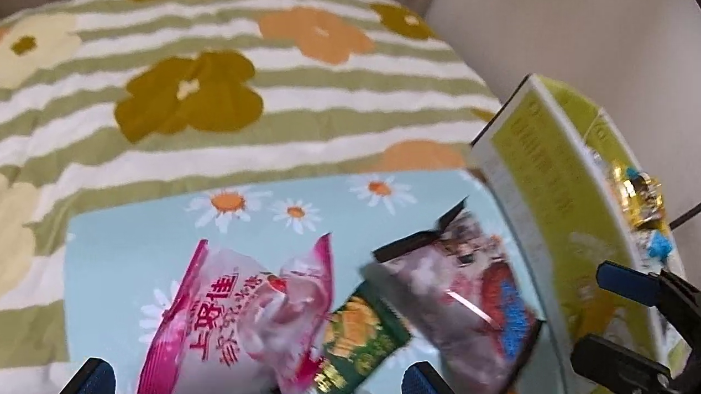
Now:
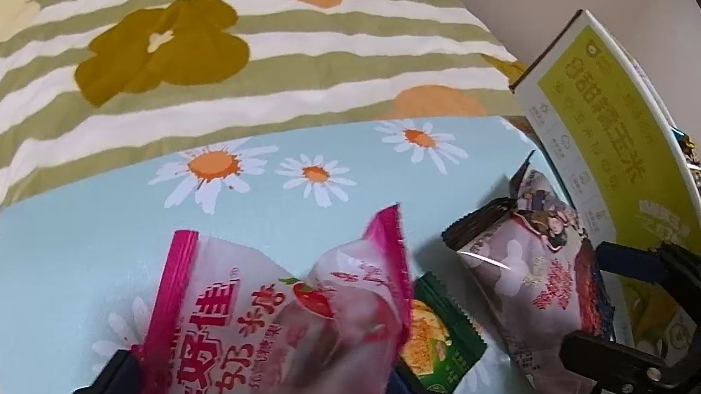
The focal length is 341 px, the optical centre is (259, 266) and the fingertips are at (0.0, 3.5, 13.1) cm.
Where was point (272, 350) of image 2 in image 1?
[251, 308]
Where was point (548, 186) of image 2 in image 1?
[471, 222]
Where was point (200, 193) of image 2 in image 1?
[218, 220]
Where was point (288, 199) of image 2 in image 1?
[275, 227]
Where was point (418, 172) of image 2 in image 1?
[371, 212]
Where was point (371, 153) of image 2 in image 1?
[339, 199]
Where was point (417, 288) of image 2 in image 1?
[358, 289]
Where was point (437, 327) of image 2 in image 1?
[370, 316]
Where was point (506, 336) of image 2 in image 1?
[431, 331]
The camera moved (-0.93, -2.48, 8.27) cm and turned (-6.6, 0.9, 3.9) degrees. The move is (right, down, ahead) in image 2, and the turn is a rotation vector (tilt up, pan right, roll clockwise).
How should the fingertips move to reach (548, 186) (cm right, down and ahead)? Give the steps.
In image 1: (471, 222)
Lens distortion: too large to triangulate
Depth by eye ≈ 13.7 cm
Right of the camera ≈ 16.3 cm
Down from the camera ≈ -4.5 cm
Offset = (right, down, depth) - fingertips = (16.3, -4.5, 13.7) - (0.0, 3.5, 13.1) = (16.3, -8.0, 0.6) cm
Between the fingers? no
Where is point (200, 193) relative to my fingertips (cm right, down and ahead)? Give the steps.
In image 1: (218, 220)
Lens distortion: too large to triangulate
Depth by eye ≈ 15.6 cm
Right of the camera = (x - centre x) · depth / focal length = (200 - 259) · 15.6 / 341 = -2.7 cm
Down from the camera = (y - centre y) · depth / focal length = (193 - 266) · 15.6 / 341 = -3.3 cm
Offset = (right, down, depth) - fingertips = (-2.7, -3.3, 15.6) - (0.0, 3.5, 13.1) = (-2.7, -6.8, 2.5) cm
Between the fingers? no
